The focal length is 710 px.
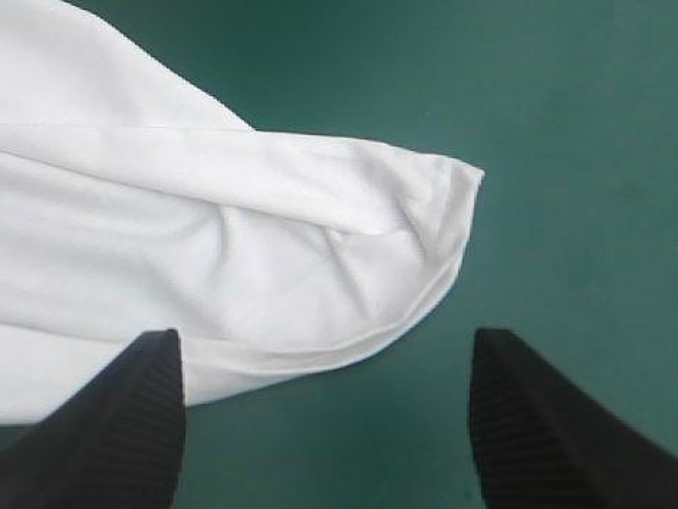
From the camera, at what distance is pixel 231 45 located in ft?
1.180

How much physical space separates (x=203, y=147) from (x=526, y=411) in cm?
27.0

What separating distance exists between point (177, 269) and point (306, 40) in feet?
0.440

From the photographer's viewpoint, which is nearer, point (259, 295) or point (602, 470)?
point (602, 470)

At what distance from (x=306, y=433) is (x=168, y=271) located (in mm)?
96

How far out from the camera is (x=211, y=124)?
0.346 metres

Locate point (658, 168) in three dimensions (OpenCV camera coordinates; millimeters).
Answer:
(148, -40, 335)

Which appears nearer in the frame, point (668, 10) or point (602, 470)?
point (602, 470)

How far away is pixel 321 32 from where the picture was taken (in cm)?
36.0

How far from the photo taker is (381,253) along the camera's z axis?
1.068 ft

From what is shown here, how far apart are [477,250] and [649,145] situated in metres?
0.096

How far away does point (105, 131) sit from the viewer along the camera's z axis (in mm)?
345

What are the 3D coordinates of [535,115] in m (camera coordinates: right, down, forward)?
(0.095, -0.067, 0.344)

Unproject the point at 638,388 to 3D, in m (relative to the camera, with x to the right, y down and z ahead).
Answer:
(0.126, 0.056, 0.314)

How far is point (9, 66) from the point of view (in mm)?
359

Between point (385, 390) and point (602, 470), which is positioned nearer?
point (602, 470)

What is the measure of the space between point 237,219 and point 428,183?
0.091m

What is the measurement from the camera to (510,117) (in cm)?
34.4

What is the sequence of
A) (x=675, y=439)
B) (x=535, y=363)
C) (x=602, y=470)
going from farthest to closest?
(x=675, y=439), (x=535, y=363), (x=602, y=470)

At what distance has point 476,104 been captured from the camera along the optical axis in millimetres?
347

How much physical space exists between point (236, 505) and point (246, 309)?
81mm

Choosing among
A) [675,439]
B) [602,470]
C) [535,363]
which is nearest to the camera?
[602,470]

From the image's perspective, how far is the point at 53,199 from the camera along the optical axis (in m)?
0.340
